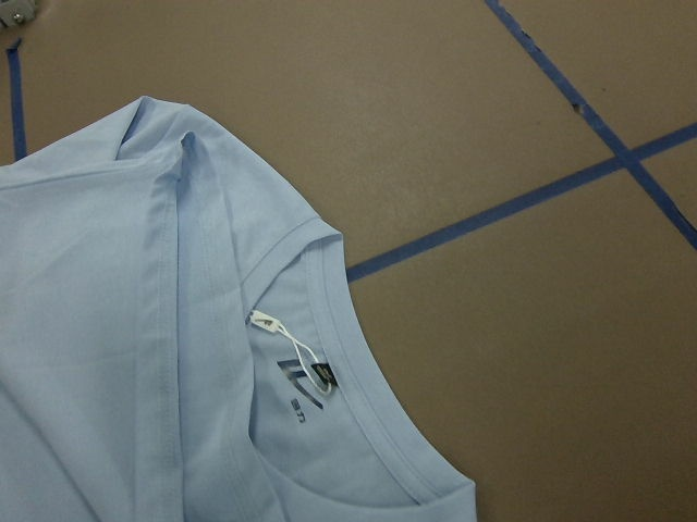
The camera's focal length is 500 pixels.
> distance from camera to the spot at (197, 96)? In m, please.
Approx. 0.404 m
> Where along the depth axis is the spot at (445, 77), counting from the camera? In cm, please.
Approx. 37.9 cm
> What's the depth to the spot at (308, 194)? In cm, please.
Approx. 34.4 cm
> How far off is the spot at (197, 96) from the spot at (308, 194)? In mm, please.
Approx. 141 mm
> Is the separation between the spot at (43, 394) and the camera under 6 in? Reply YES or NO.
NO
